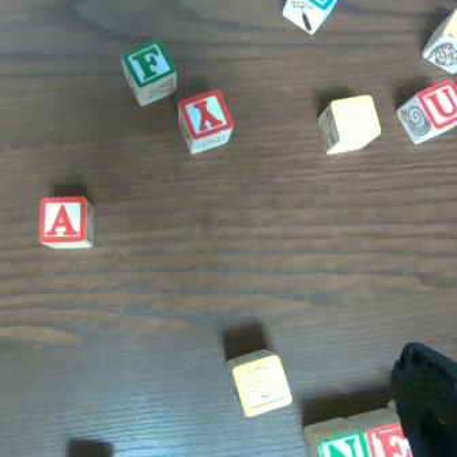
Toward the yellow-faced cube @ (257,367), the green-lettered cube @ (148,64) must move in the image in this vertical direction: down.
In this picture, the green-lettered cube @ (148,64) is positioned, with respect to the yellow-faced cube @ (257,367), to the left.
